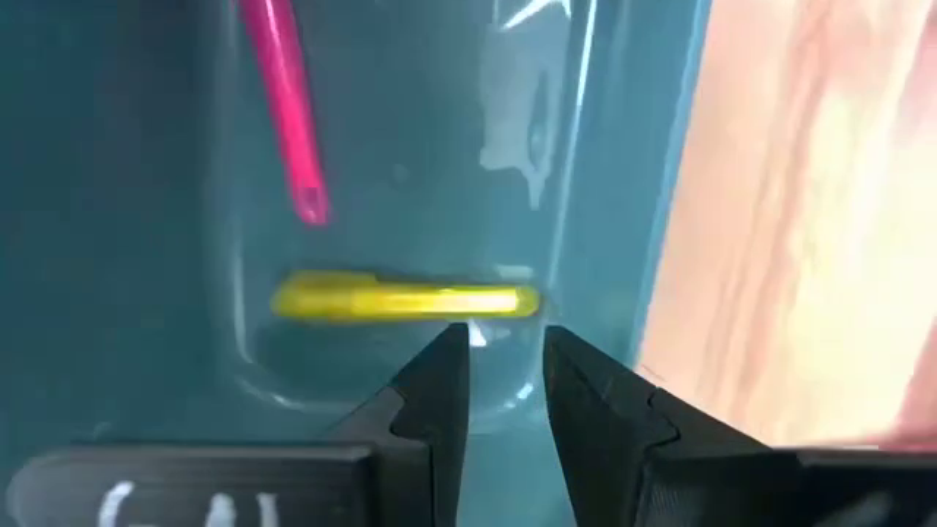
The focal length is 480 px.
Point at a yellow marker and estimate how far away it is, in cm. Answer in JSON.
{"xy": [330, 294], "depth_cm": 15.8}
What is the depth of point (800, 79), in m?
0.154
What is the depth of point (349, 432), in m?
0.060
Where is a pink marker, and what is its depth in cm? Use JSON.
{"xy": [287, 92], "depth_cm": 14.0}
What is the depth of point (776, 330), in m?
0.177
